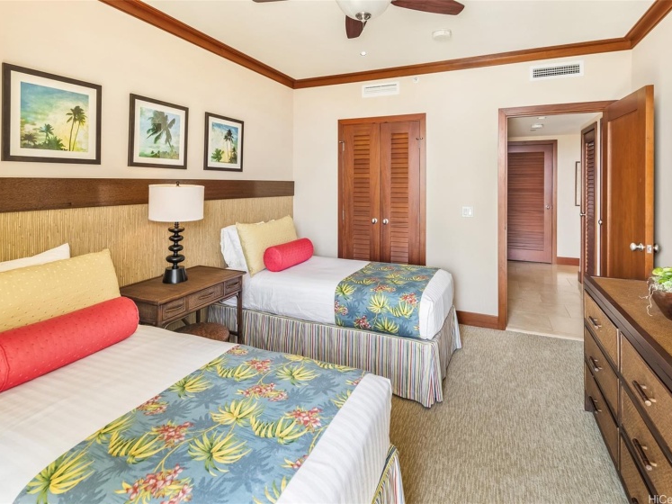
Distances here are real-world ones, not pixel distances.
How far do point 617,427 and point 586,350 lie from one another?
69 centimetres

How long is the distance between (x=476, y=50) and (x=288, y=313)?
2.97 meters

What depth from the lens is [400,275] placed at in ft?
10.1

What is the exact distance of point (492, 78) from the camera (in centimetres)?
369

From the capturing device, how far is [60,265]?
5.98 ft

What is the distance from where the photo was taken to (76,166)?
2.36 metres

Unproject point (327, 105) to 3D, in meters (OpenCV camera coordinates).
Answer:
(-0.10, -1.74, 4.47)

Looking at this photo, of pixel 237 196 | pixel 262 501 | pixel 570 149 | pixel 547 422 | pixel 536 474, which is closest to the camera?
pixel 262 501

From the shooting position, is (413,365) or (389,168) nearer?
(413,365)

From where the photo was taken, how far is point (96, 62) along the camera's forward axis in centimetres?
243

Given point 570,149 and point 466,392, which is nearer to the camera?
point 466,392

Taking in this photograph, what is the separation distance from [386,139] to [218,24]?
199 cm

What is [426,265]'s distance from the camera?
413 cm

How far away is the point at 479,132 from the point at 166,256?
317cm

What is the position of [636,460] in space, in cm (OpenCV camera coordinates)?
(120, 83, 147)

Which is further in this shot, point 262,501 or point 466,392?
point 466,392

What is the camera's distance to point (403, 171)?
416 centimetres

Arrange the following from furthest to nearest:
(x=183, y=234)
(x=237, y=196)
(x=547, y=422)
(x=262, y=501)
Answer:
(x=237, y=196) → (x=183, y=234) → (x=547, y=422) → (x=262, y=501)

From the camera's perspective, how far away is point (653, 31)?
2792 millimetres

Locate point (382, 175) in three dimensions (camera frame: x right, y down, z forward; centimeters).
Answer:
(53, -86, 425)

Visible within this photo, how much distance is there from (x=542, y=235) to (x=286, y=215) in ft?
18.0

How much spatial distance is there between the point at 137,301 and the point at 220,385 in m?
1.16

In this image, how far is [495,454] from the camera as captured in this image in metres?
2.02
